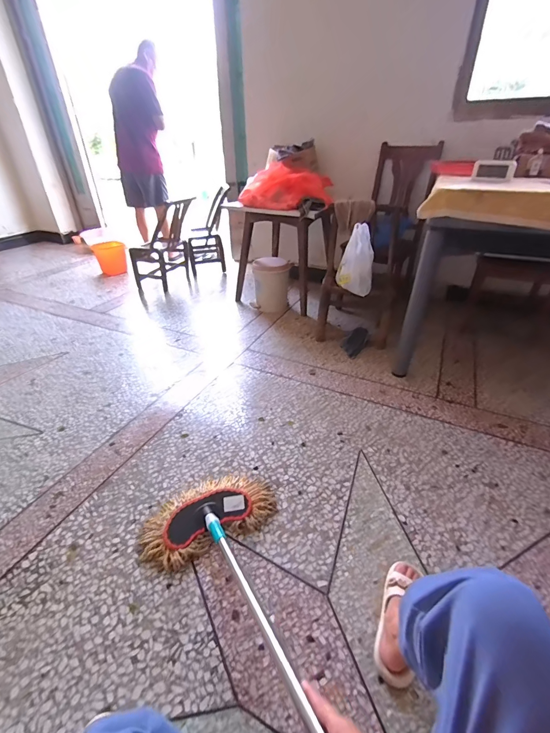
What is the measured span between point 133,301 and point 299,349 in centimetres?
147.3

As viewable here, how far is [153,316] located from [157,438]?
1.324 m

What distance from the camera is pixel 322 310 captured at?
1.831 m

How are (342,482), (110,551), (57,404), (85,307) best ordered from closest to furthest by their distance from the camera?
1. (110,551)
2. (342,482)
3. (57,404)
4. (85,307)

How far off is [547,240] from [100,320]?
2.331 metres

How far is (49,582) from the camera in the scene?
853mm

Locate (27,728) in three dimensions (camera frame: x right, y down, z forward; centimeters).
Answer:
(-48.1, 70.2, 64.3)

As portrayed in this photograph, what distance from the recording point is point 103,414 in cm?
137.3

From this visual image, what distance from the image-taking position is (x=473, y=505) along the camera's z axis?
1.021 m

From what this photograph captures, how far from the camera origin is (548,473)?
1.114 meters

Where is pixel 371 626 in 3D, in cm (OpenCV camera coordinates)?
(22.2, 59.8, 76.2)

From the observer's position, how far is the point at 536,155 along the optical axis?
1421mm

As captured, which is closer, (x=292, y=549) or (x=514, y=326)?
(x=292, y=549)

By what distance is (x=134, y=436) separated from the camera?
1267mm

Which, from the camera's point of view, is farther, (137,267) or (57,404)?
(137,267)

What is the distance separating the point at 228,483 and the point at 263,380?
59.9cm

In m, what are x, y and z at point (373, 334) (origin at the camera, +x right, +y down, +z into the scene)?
(0.556, -0.179, 1.863)

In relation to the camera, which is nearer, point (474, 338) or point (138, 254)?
point (474, 338)

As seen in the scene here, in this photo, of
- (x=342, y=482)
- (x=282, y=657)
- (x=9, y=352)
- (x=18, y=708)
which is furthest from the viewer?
(x=9, y=352)

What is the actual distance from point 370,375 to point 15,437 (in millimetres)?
1514

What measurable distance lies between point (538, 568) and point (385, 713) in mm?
540

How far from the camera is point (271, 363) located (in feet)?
5.534

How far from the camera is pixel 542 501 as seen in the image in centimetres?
102.4
